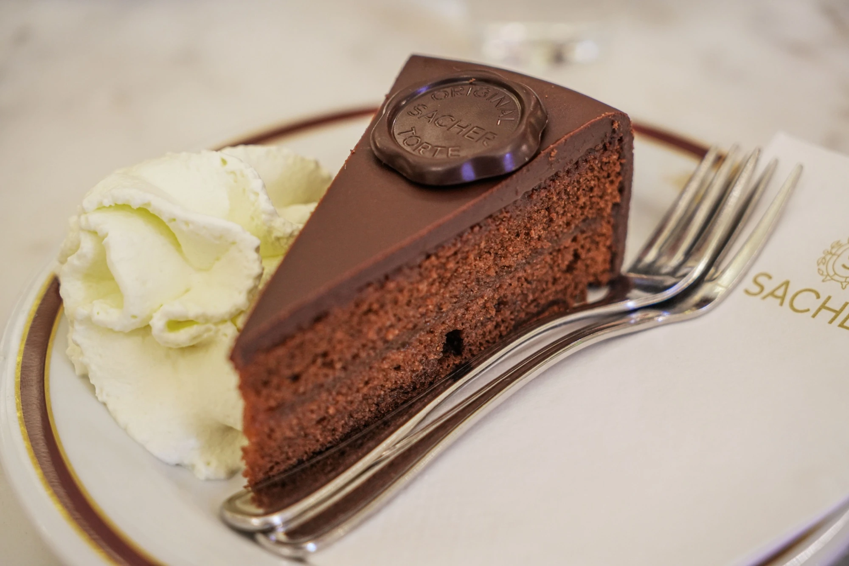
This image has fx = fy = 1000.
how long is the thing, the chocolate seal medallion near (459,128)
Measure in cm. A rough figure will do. I'd guess 4cm.
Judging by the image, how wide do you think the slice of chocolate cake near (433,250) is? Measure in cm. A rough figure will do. My estimate is 5cm.
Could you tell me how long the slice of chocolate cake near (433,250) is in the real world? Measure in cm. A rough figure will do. It comes to about 11cm.
